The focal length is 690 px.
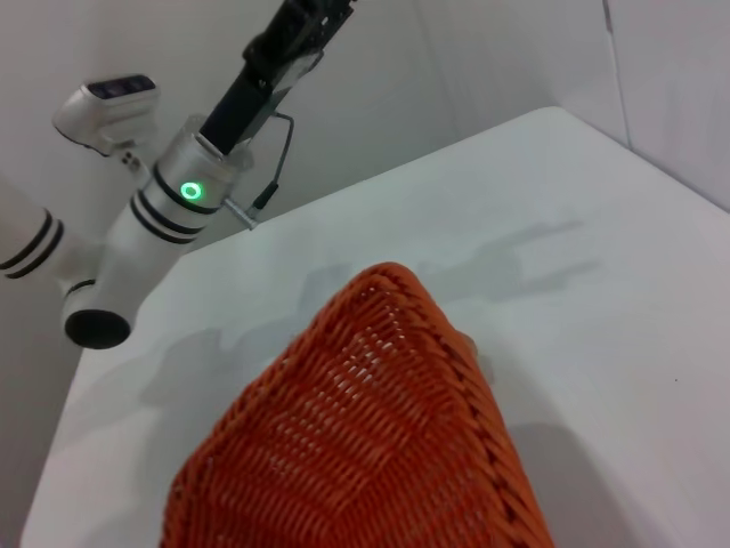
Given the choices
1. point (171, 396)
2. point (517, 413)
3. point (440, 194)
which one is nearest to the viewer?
point (517, 413)

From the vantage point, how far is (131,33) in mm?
1121

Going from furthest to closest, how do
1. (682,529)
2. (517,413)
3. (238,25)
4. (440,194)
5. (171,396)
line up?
(238,25) → (440,194) → (171,396) → (517,413) → (682,529)

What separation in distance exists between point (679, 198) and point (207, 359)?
43.4cm

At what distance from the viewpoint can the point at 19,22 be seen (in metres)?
1.075

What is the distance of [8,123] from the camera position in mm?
1153

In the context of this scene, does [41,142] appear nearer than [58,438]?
No

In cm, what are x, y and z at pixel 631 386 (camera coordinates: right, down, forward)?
(16.1, 6.9, 43.3)

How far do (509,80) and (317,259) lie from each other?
0.410 m

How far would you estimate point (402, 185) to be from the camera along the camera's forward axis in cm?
78.7

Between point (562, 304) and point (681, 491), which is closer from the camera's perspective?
point (681, 491)

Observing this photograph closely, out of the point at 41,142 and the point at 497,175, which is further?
the point at 41,142

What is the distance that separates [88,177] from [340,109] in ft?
1.533

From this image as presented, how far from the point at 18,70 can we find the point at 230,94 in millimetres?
813

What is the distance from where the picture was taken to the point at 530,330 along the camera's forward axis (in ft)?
1.667

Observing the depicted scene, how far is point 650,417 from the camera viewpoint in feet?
1.343

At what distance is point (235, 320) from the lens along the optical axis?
26.50 inches

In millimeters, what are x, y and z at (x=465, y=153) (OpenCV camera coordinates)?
(107, -140, 796)

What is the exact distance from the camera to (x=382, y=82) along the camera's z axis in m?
1.219

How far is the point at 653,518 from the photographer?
35.7 cm

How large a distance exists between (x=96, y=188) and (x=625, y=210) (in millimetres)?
984

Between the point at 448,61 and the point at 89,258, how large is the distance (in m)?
0.827

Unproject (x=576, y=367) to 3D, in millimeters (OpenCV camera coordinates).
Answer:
(136, 61, 462)
